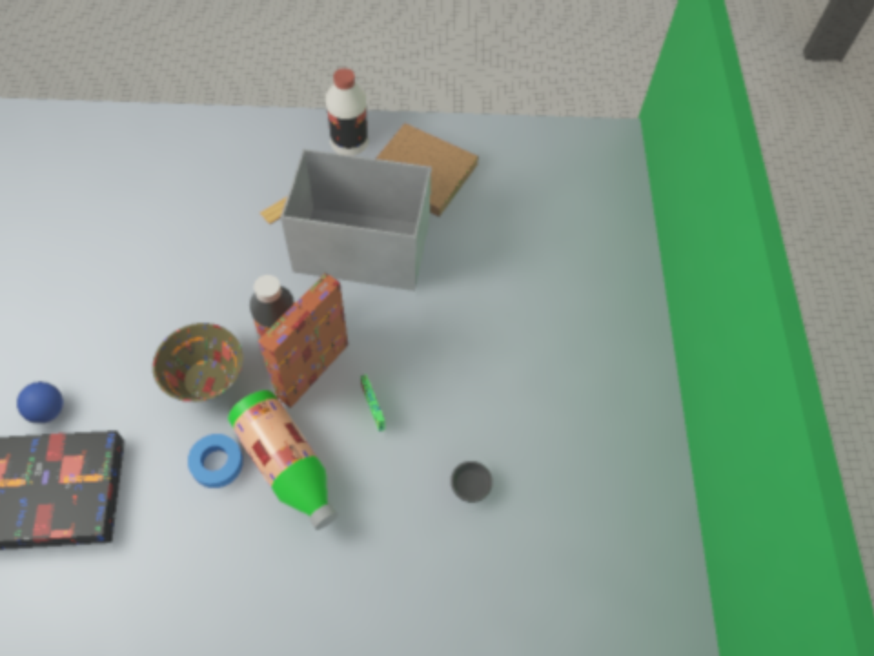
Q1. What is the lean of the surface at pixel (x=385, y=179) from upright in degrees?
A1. 0

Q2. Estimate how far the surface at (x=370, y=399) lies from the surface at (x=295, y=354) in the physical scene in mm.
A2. 113

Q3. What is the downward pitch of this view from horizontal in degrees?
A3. 60

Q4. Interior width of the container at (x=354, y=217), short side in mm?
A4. 111

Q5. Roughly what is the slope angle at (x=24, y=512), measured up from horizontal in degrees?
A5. 0

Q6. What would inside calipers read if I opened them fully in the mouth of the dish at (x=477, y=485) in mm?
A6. 45

